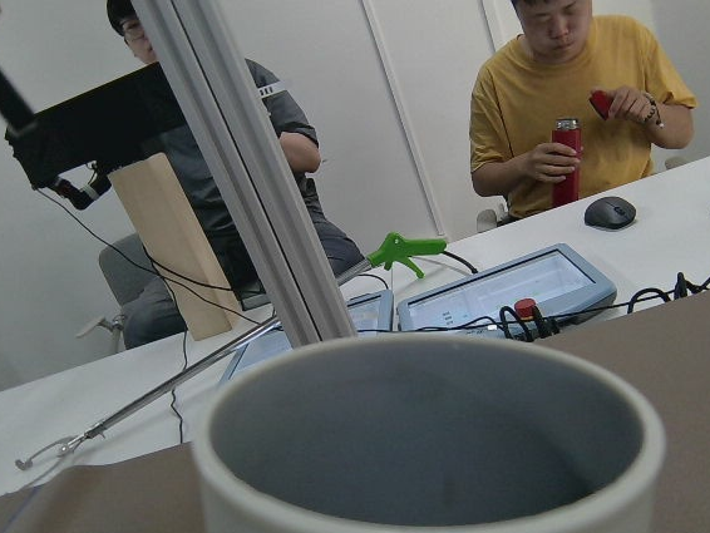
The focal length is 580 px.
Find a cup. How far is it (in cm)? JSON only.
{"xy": [394, 467], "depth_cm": 14.8}
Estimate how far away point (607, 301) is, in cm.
77.9
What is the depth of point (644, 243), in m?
0.93
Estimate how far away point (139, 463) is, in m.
0.65
